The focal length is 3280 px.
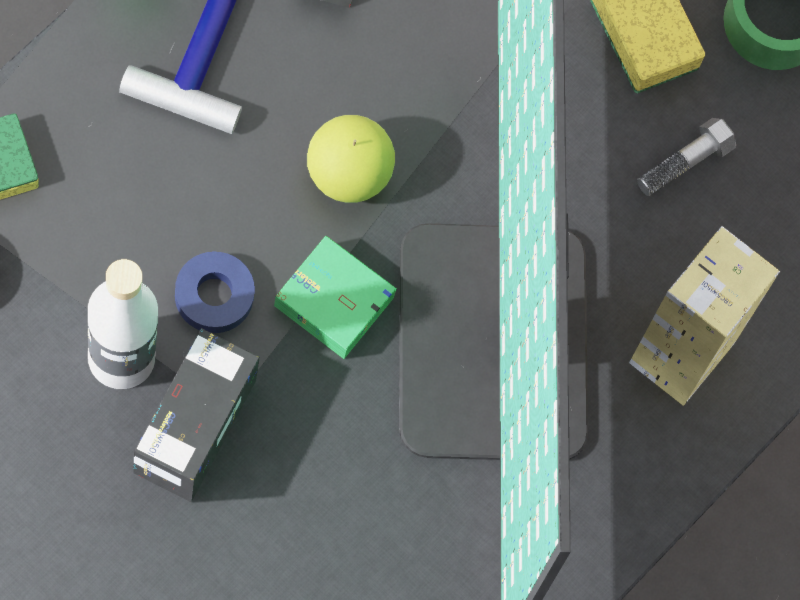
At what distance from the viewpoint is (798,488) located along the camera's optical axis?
3668 mm

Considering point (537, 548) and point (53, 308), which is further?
point (53, 308)

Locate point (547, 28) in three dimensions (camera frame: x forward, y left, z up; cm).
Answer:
(261.6, -11.8, 21.6)

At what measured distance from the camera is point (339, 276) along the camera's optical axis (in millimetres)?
2950

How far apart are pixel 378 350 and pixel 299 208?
0.152m

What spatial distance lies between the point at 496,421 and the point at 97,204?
413mm

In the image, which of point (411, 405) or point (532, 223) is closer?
point (532, 223)

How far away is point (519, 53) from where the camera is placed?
280.0 cm

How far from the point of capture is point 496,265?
9.803ft

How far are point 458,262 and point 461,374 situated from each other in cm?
10.6

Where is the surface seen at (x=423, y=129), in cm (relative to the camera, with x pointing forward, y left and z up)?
(303.2, -2.2, 15.8)

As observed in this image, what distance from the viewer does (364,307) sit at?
9.656ft

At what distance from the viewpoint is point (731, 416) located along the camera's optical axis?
2974 millimetres

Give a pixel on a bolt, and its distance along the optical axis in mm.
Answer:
(690,155), 3021 mm

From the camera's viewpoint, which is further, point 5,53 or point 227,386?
point 5,53

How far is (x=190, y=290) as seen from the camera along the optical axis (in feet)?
9.661

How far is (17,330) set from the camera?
115.72 inches

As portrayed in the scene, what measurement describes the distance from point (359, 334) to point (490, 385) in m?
0.127
